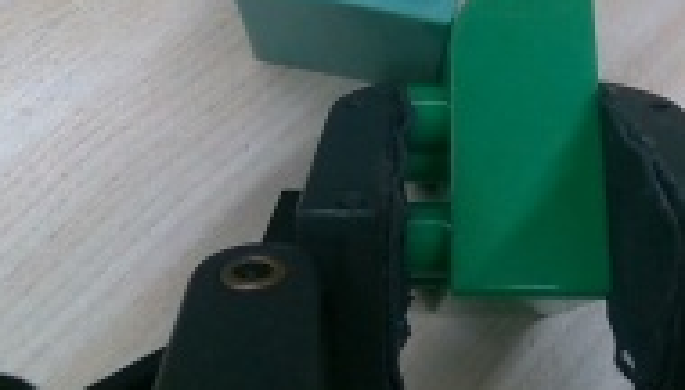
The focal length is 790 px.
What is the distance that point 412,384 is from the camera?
0.122 metres

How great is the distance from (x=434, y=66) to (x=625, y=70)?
48 millimetres

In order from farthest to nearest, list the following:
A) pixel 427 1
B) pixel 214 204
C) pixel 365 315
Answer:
1. pixel 214 204
2. pixel 427 1
3. pixel 365 315

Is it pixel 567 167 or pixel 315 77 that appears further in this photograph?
pixel 315 77

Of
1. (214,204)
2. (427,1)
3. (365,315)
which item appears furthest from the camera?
(214,204)

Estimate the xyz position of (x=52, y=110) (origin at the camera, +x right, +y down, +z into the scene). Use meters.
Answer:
(-0.047, -0.014, 0.134)

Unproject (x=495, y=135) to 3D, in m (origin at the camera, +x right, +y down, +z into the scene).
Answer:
(0.018, -0.007, 0.092)

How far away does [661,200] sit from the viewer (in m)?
0.075

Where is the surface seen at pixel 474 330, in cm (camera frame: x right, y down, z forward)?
(2.1, 2.1, 12.3)

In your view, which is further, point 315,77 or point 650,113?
point 315,77

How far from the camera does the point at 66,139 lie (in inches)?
5.24

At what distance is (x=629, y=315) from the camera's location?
85mm

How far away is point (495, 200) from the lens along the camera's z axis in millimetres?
90

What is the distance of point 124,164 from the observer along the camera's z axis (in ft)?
0.432

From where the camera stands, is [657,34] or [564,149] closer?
[564,149]

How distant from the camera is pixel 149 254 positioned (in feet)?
0.421

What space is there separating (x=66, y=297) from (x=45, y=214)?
0.045 feet

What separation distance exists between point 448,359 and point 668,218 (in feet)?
0.185

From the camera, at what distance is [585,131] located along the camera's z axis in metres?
0.092

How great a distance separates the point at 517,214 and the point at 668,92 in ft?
0.190

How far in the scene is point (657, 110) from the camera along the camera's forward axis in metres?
0.088
